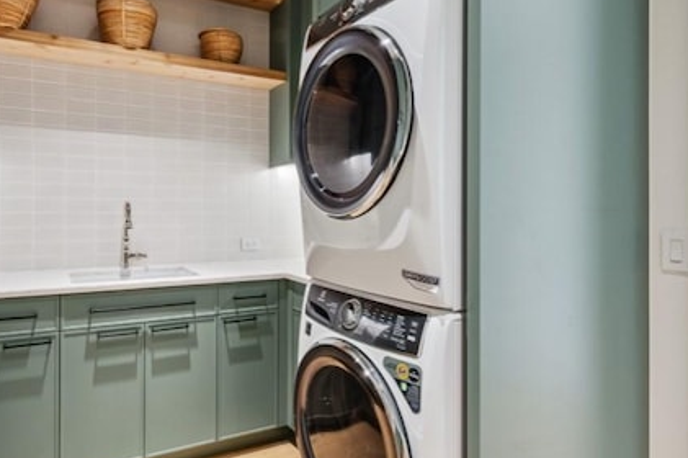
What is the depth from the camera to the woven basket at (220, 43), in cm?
265.2
